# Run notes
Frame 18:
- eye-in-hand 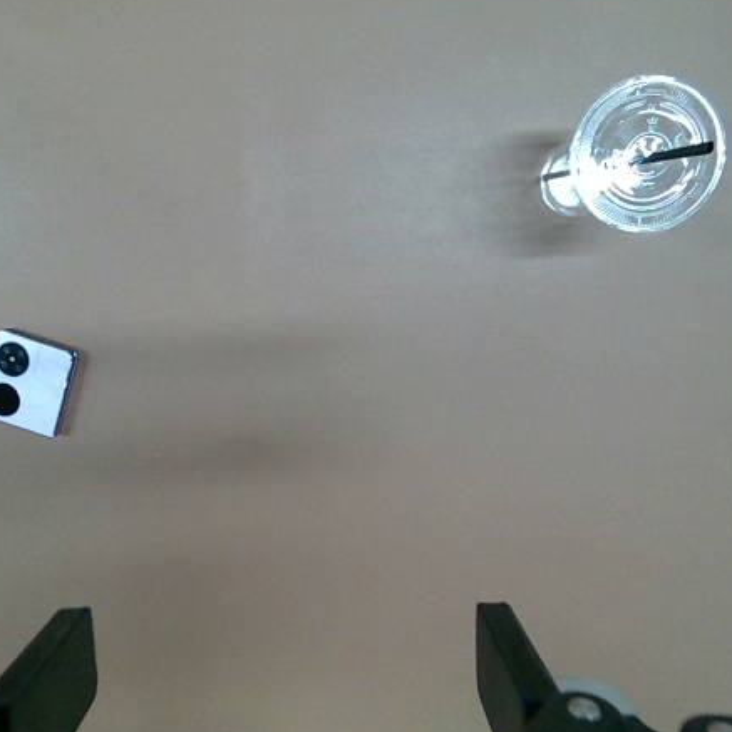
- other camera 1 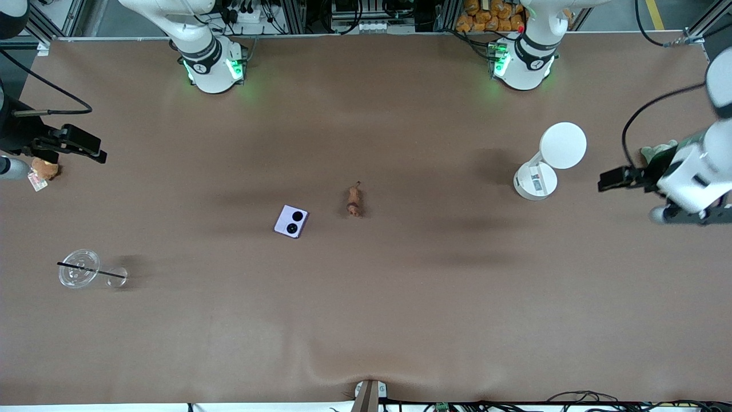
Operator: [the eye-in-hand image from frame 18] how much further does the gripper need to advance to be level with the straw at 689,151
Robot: Estimated 23.3cm.
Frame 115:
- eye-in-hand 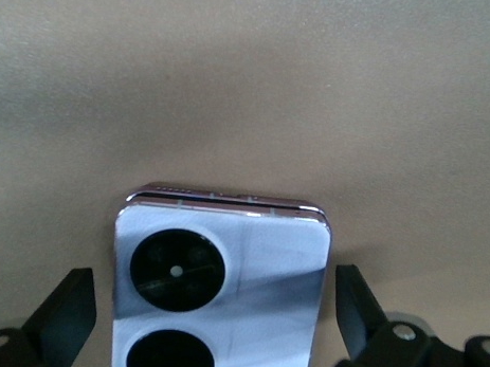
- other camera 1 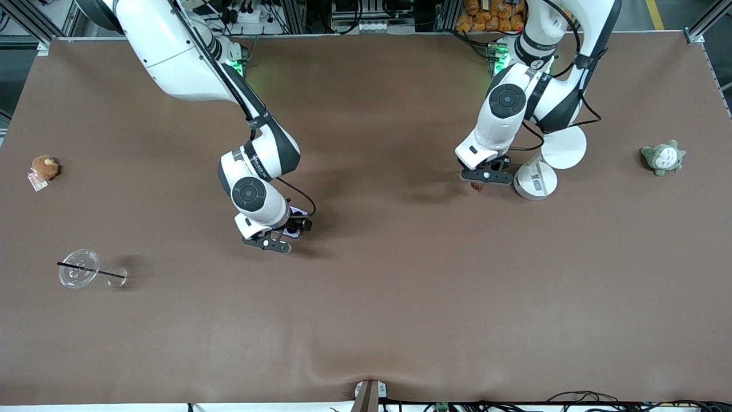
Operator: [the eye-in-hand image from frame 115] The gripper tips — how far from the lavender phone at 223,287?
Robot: Close to 2.4cm.
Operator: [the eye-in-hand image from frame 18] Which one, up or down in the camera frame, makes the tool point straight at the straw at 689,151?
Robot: Up, in the image.
